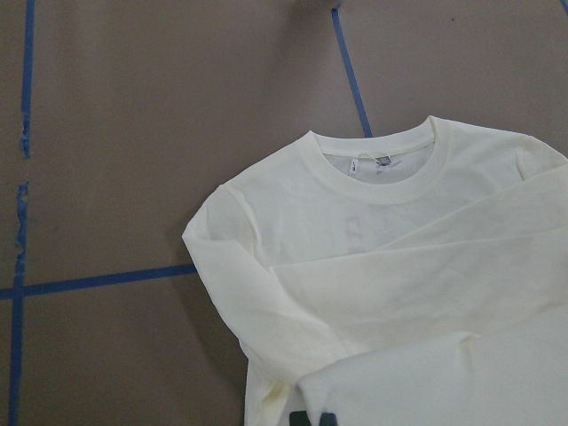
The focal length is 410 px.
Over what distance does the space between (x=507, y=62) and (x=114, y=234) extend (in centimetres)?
58.0

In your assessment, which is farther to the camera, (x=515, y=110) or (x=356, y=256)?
(x=515, y=110)

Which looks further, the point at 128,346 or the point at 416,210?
the point at 416,210

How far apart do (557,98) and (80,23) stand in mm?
639

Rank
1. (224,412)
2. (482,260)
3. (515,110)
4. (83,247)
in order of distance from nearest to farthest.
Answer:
(224,412)
(83,247)
(482,260)
(515,110)

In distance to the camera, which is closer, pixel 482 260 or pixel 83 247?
pixel 83 247

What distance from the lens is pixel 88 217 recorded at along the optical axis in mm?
413

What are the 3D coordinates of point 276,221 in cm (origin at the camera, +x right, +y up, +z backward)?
(-0.8, -0.6, -42.5)

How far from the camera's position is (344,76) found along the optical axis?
53.2 cm

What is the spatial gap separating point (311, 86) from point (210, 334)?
0.317 metres

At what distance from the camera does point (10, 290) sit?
14.92 inches

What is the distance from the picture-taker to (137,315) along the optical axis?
0.389 m

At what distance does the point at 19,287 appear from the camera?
38.1 cm

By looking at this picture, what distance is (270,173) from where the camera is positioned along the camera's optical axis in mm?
443

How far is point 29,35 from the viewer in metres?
0.475

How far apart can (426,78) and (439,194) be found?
0.194 m

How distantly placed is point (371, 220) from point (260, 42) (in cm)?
27.2

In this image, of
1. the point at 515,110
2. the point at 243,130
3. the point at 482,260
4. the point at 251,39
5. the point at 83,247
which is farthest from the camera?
the point at 515,110

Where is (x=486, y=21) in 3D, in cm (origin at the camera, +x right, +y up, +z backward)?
(30.5, 29.2, -62.0)

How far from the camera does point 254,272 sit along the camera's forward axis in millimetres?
390

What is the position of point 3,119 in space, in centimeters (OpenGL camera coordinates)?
(-29.7, 10.2, -43.5)

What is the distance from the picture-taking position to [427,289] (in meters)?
0.417

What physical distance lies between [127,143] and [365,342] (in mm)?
323
